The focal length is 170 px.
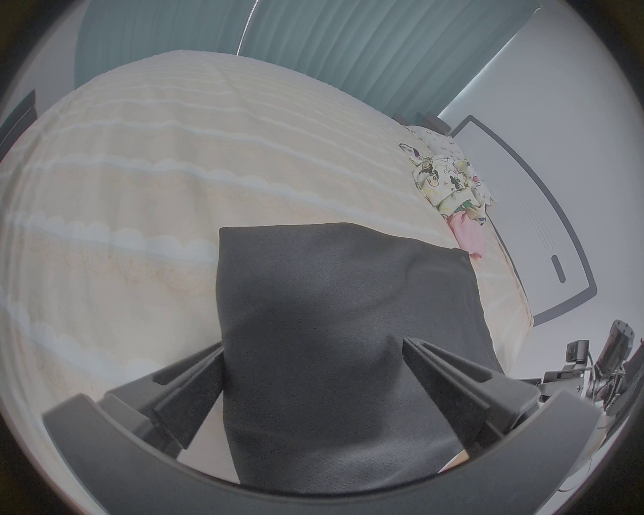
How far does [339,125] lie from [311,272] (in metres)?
0.380

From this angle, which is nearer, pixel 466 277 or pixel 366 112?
pixel 466 277

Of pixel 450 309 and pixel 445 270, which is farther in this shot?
pixel 445 270

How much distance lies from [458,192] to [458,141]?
4.267 ft

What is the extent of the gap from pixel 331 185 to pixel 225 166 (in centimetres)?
11.5

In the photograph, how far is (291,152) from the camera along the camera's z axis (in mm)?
192

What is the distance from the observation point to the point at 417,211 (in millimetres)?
276

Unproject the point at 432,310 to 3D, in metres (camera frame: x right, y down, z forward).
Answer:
(0.103, 0.049, 0.139)

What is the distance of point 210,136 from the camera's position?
146mm

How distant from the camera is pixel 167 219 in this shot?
3.71 inches

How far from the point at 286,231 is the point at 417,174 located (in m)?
0.425

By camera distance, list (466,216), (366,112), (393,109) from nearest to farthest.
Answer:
(466,216) < (366,112) < (393,109)

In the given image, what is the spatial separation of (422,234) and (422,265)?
10.8 cm

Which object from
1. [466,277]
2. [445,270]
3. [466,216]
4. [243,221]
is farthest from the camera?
[466,216]

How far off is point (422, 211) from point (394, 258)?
21.5 cm

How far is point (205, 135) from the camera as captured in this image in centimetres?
14.5

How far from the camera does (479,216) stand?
323mm

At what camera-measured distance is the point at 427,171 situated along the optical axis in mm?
357

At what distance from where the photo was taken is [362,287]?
0.359 feet

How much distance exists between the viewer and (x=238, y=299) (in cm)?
8.3

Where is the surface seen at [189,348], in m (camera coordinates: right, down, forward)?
(-0.069, 0.048, 0.071)

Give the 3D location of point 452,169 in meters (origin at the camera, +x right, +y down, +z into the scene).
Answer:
(0.358, -0.239, 0.371)

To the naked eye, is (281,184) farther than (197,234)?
Yes
